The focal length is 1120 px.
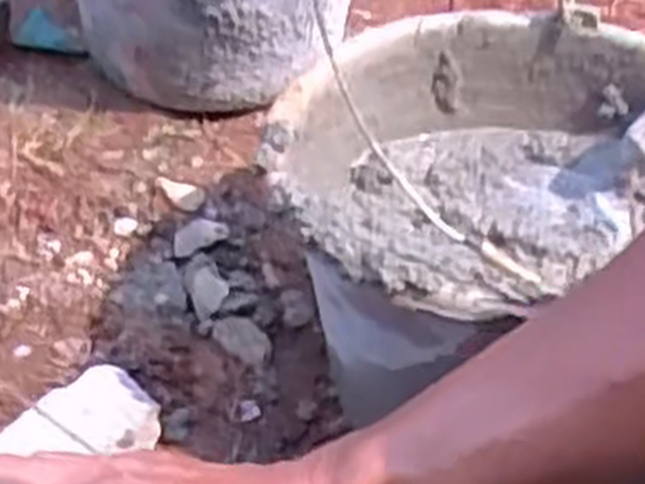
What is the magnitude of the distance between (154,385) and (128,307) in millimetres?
61

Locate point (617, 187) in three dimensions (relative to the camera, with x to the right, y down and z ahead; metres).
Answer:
(0.163, -0.030, 0.625)

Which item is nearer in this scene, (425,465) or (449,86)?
(425,465)

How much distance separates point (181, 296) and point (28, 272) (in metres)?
0.104

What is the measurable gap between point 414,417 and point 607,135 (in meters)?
0.348

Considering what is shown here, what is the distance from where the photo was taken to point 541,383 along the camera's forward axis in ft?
1.159

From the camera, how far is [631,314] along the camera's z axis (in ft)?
1.138

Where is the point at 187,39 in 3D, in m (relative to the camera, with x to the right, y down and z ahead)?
(-0.089, -0.133, 0.730)

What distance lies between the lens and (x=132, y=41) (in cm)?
75.4

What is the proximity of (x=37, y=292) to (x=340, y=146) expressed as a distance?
231 mm

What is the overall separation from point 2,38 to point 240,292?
0.289m

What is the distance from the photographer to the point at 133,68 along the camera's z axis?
2.551 ft

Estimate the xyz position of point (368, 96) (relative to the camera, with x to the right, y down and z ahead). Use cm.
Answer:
(2.6, -8.5, 64.9)

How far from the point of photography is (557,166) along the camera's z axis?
658 millimetres

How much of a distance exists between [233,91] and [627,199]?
283 mm

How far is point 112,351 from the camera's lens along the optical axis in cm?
70.0

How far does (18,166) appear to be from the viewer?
29.24 inches

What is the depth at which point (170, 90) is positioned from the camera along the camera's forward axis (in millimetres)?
776

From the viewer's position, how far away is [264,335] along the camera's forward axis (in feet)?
2.343
